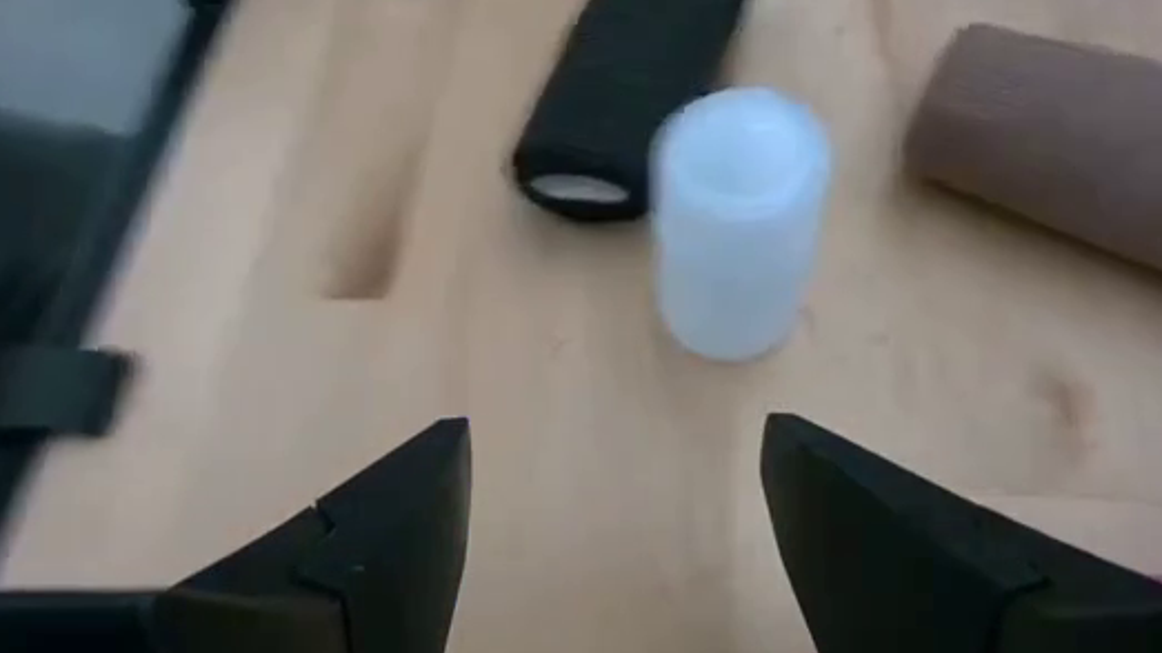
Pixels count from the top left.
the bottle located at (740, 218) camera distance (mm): 135
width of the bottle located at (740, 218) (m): 0.035
